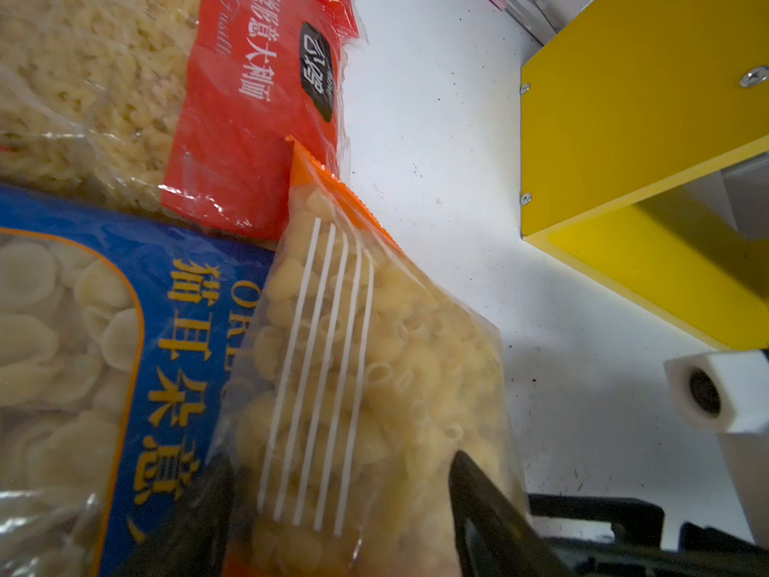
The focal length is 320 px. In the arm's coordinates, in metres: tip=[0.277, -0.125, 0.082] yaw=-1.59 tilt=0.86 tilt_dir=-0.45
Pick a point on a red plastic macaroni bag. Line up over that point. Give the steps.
Red plastic macaroni bag: at (125, 103)
Where the gripper would land: (337, 469)
Error right in the picture ≈ -0.073 m
Error up in the picture ≈ 0.116 m
Picture right, in the arm's axes = (cos(yaw), sin(yaw)) = (cos(-1.59), sin(-1.59)) = (-0.019, -1.000)
Picture up, in the arm's axes = (-sin(yaw), cos(yaw)) = (1.000, -0.019)
Move = error right × picture right + error up × picture up = -0.073 × (-0.019, -1.000) + 0.116 × (1.000, -0.019) = (0.117, 0.071) m
Goal = tip + move = (0.277, -0.125) + (0.117, 0.071) = (0.394, -0.054) m
Distance to move = √(0.117² + 0.071²) = 0.137 m
Already lined up (within 0.02 m)? 0.137 ≥ 0.02, so no
